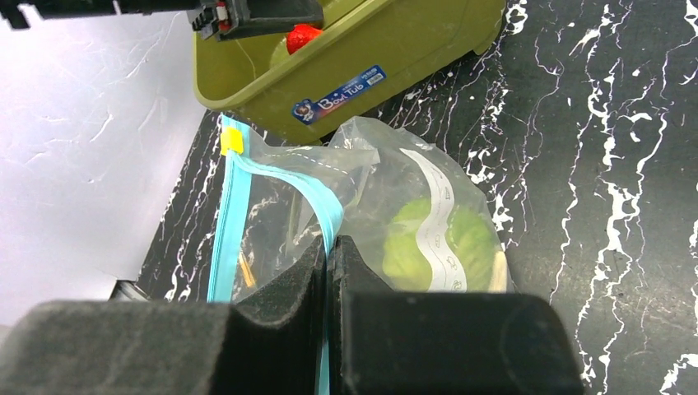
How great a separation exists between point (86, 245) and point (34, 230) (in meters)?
0.080

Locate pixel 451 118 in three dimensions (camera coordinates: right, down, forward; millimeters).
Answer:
(123, -99, 429)

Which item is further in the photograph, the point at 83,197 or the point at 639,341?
the point at 83,197

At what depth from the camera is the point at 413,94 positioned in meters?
0.468

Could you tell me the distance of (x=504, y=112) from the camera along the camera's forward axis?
39.7cm

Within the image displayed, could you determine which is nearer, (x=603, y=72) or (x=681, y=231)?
(x=681, y=231)

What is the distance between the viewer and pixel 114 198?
0.654 meters

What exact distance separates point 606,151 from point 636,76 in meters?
0.080

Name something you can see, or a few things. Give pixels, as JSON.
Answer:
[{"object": "cabbage", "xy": [452, 240]}]

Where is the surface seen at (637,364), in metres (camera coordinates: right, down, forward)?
(0.227, 0.129, 0.279)

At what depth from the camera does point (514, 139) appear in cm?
38.2

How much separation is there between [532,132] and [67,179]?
0.702 m

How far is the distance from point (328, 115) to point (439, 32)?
0.162 metres

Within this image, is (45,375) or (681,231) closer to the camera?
(45,375)

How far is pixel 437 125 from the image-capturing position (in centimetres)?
43.7

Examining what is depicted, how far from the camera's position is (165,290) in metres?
0.622

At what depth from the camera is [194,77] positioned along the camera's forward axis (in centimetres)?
43.9

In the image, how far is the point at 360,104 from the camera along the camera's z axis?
452 millimetres
